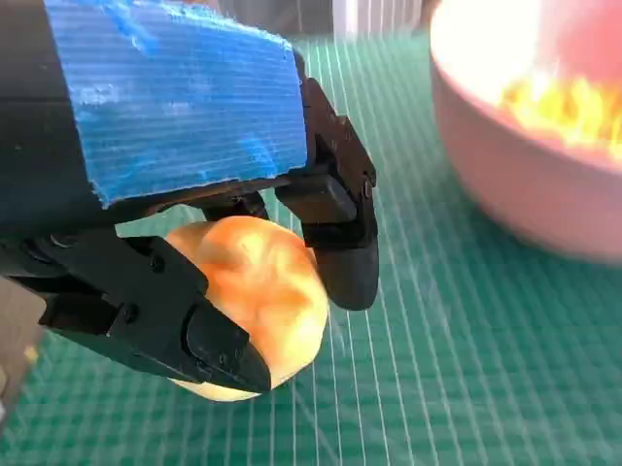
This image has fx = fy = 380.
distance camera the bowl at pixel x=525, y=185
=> about 0.147 metres
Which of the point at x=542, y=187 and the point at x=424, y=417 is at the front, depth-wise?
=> the point at x=542, y=187
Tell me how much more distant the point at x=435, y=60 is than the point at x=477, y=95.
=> about 0.026 metres
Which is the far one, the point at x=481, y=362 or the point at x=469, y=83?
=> the point at x=481, y=362
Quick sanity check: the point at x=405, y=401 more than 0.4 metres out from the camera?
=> no
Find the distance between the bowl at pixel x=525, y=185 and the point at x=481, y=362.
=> about 0.085 metres
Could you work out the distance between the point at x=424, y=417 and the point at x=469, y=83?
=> about 0.141 metres
